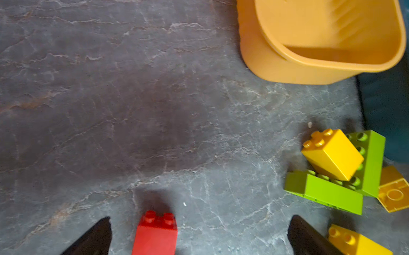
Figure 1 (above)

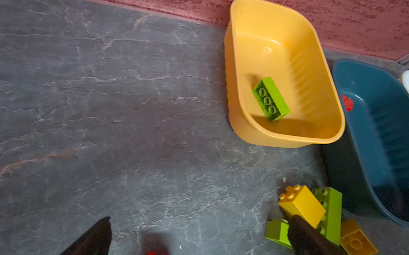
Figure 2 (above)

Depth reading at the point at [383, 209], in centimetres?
22.0 centimeters
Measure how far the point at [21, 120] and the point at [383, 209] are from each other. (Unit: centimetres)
44.4 centimeters
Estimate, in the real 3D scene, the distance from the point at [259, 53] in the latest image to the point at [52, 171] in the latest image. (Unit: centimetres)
37.0 centimeters
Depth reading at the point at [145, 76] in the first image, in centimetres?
19.1 centimeters
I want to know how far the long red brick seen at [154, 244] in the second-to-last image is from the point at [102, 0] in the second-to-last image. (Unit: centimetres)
23.6 centimeters
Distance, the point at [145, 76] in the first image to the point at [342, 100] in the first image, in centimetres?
24.9 centimeters
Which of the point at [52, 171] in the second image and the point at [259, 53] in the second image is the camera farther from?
The point at [259, 53] in the second image
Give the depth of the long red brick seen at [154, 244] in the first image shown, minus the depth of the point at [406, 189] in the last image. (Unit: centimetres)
-16.9 centimeters
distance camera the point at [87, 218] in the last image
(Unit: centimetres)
19.4 centimeters
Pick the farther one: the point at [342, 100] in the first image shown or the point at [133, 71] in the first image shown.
The point at [342, 100] in the first image shown
